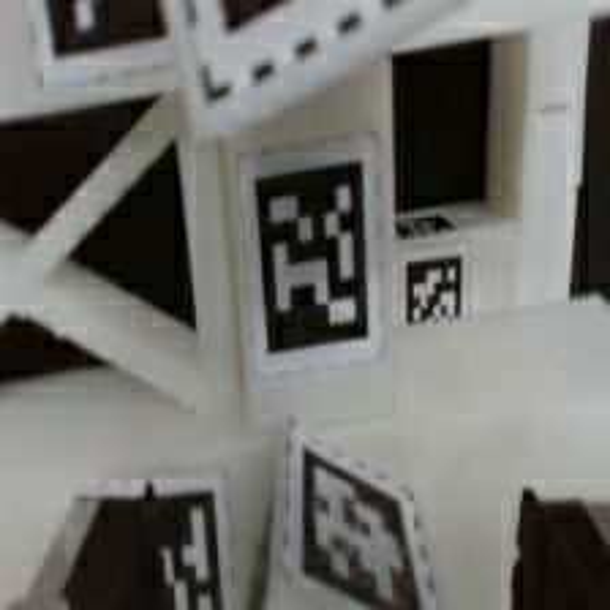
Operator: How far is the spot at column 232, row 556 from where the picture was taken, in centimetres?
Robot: 9.1 centimetres
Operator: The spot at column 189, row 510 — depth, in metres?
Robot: 0.089 metres
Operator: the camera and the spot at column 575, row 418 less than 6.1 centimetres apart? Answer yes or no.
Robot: no
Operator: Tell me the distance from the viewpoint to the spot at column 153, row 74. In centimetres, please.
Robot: 7.4 centimetres
